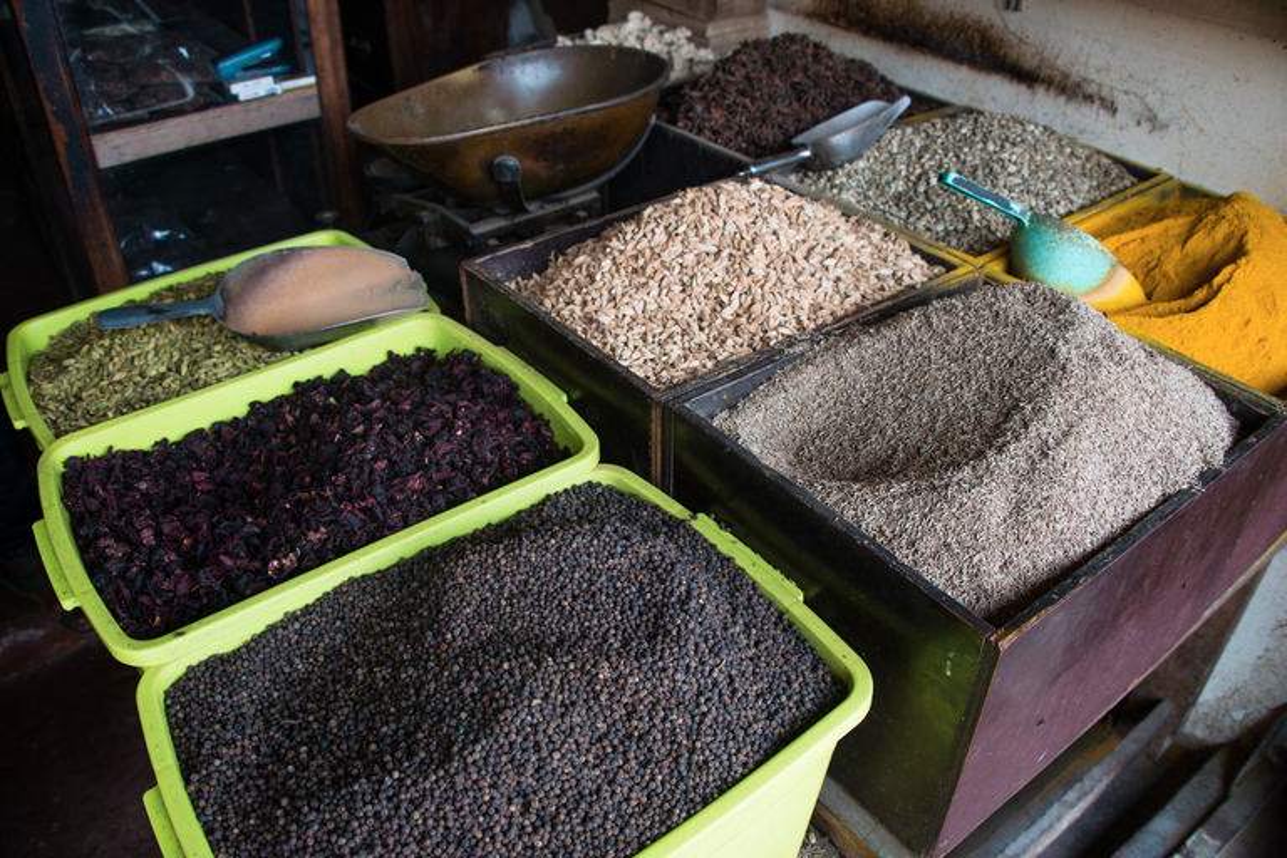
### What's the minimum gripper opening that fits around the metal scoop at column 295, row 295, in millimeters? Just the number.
93

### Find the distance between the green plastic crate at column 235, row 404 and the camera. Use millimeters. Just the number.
1125

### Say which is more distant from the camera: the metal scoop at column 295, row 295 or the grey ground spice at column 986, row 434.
metal scoop

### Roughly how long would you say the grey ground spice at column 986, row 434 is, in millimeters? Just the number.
415

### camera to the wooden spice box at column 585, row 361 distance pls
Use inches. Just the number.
43.8

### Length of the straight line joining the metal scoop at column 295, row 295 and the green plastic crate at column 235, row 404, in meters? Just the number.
0.141

